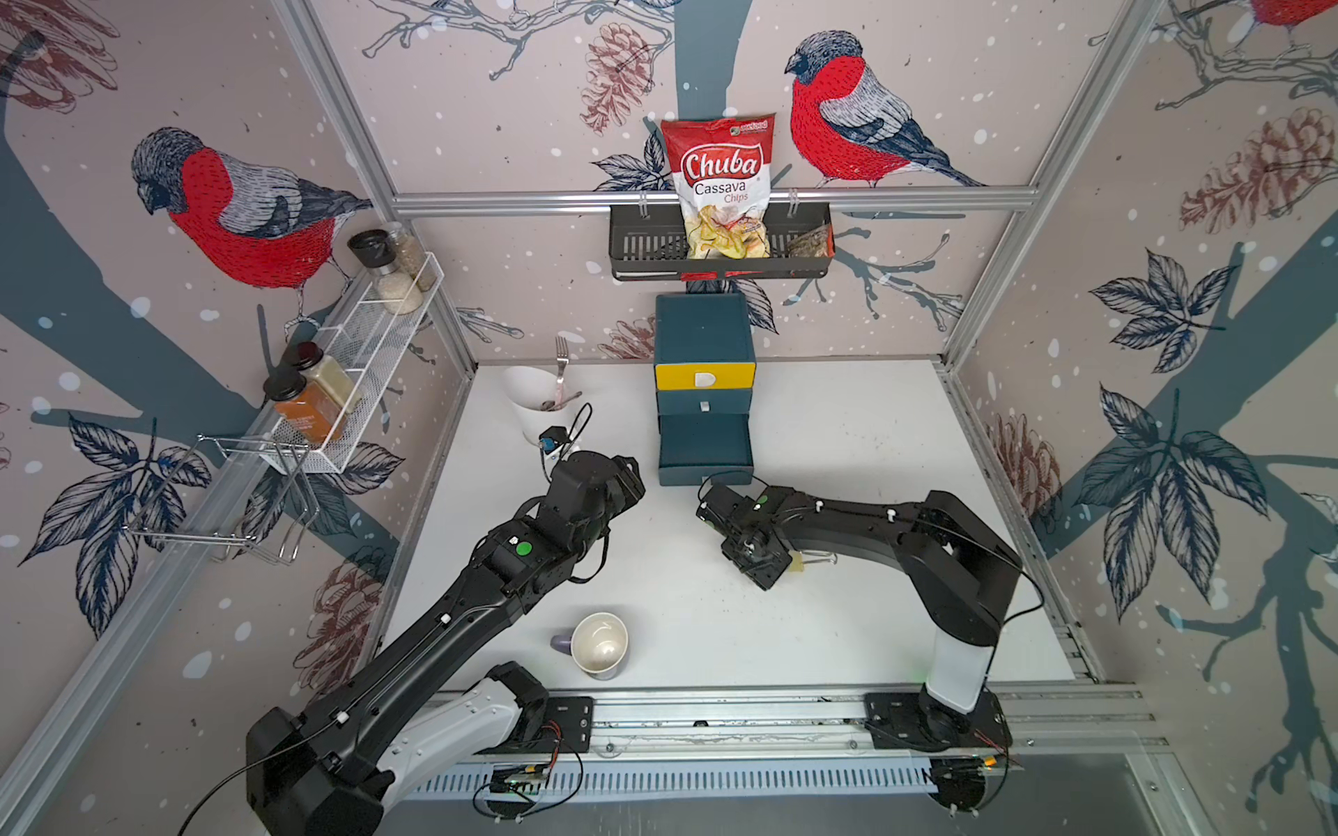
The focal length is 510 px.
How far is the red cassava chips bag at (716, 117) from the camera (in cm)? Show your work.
True size ≈ 18.7 cm
Endpoints: (658, 123), (775, 111)
Apparent size = √((775 - 658)² + (123 - 111)²) = 118 px
Distance from the camera = focal length · true size / apparent size = 510 · 18.7 / 118 = 80.8 cm
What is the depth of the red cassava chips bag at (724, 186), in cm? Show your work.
True size ≈ 16.2 cm
Endpoints: (676, 186), (773, 186)
Apparent size = 773 - 676 = 97 px
Distance from the camera = focal length · true size / apparent size = 510 · 16.2 / 97 = 85.2 cm
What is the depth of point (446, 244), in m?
1.043
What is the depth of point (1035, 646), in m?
0.816
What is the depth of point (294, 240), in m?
0.756
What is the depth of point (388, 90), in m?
0.817
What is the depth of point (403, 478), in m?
1.012
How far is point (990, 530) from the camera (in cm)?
51.4
